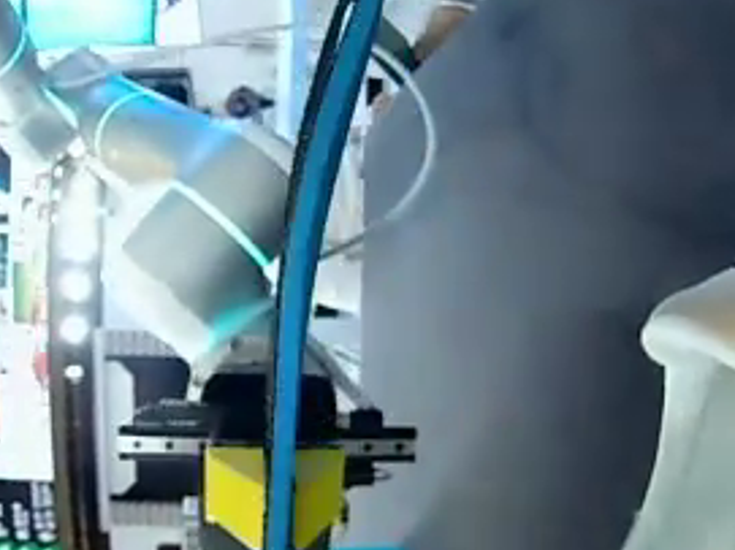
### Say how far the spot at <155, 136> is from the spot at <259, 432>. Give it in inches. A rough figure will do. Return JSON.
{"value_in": 11}

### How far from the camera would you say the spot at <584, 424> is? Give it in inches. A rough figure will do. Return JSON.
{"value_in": 15}

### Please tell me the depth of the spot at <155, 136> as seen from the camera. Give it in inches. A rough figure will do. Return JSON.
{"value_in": 16}

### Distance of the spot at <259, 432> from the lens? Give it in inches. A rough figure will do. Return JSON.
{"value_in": 10}

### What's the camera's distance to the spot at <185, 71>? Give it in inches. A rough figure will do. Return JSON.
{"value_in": 200}

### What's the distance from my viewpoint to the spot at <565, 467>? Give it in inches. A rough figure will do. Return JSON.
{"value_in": 15}

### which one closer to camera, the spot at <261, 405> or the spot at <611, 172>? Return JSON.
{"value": "spot at <261, 405>"}

